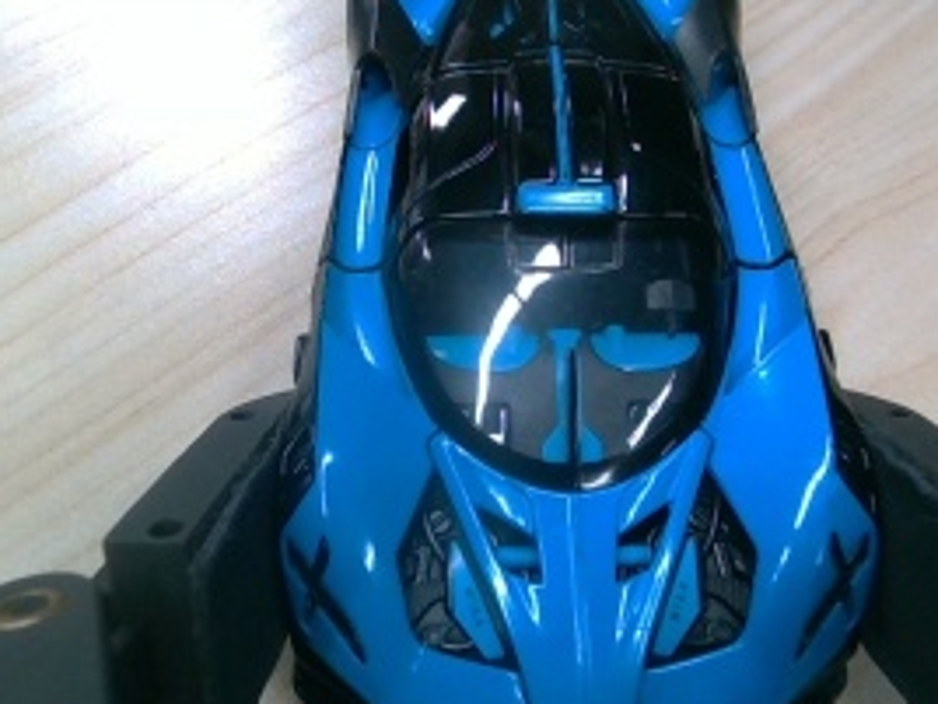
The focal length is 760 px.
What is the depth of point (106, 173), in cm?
14.2
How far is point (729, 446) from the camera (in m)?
0.076
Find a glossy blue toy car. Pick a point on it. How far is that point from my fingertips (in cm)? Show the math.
Where the fingertips would meet: pixel (551, 443), depth: about 11.4 cm
Glossy blue toy car: pixel (582, 541), depth: about 7.2 cm
Forward = object depth - fingertip depth = 7.2 - 11.4 = -4.2 cm
Right of the fingertips: about -0.1 cm
Down from the fingertips: about 0.7 cm
Total distance = sqrt(forward^2 + right^2 + down^2) = sqrt((-4.2)^2 + (-0.1)^2 + 0.7^2) = 4.3 cm
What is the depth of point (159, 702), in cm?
6.5
